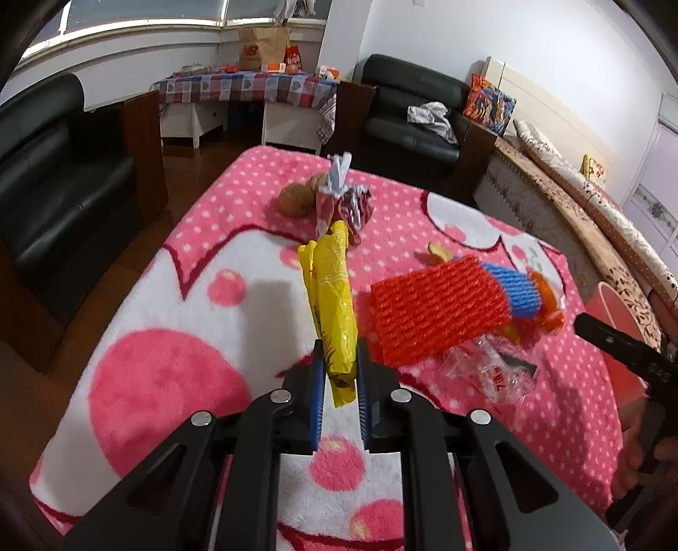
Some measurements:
Is a crumpled yellow plastic bag visible?

yes

Which has more distance from the camera: the surface at 435,318 or the surface at 522,255? Answer in a sentence.

The surface at 522,255 is further away.

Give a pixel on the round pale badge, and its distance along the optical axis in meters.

No round pale badge in view, so I can't say.

Which object lies further away from the lens, the surface at 485,329 or the surface at 354,449? Tell me briefly.

the surface at 485,329

